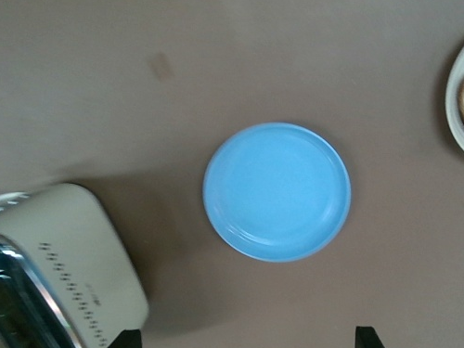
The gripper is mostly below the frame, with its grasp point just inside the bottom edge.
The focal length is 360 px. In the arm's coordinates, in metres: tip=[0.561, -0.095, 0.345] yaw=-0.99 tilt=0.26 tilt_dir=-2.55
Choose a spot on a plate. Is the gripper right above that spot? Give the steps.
Plate: at (277, 189)
Where the gripper would land: (265, 156)
Gap right in the image ≈ 0.017 m
Gap up in the image ≈ -0.048 m
Image right, in the arm's axes = (cos(yaw), sin(yaw)) = (cos(-0.99), sin(-0.99)) = (0.549, -0.836)
Image up, in the arm's axes = (-sin(yaw), cos(yaw)) = (0.836, 0.549)
Move = gap right * image right + gap up * image up = 0.017 * (0.549, -0.836) + (-0.048) * (0.836, 0.549) = (-0.031, -0.041) m
New position = tip + move = (0.561, -0.095) + (-0.031, -0.041) = (0.530, -0.136) m
Distance to move = sqrt((-0.031)^2 + (-0.041)^2) = 0.051 m
Lined up (within 0.02 m)? 0.051 >= 0.02, so no
